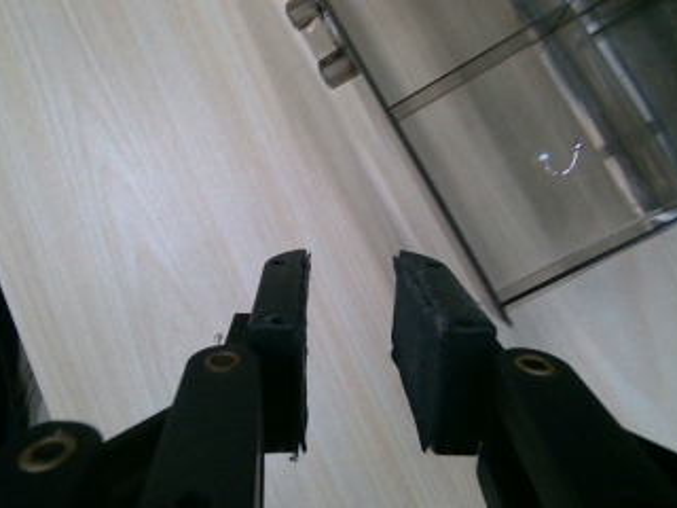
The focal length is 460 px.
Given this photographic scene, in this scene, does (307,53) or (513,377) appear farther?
(307,53)

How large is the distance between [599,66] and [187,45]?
179 millimetres

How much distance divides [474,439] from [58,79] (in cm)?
23.2

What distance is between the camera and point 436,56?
0.662 ft

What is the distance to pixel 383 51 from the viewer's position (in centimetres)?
20.3

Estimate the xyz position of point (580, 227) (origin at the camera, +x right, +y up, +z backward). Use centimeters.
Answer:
(9.8, 1.1, -19.4)

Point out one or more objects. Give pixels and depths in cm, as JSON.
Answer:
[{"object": "drawer", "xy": [536, 128], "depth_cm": 19.7}]

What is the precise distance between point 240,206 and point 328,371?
0.08m

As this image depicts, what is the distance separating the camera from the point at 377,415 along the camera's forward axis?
19.2 cm

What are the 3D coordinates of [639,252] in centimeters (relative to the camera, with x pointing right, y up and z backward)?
(12.0, 0.0, -19.2)

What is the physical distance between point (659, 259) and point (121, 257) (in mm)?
225

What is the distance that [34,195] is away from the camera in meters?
0.20

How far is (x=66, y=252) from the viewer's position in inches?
7.88

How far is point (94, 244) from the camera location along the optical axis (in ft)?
0.66

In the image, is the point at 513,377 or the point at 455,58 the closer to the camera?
the point at 513,377

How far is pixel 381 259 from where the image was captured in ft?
0.64

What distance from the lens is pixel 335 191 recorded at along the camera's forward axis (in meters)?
0.20
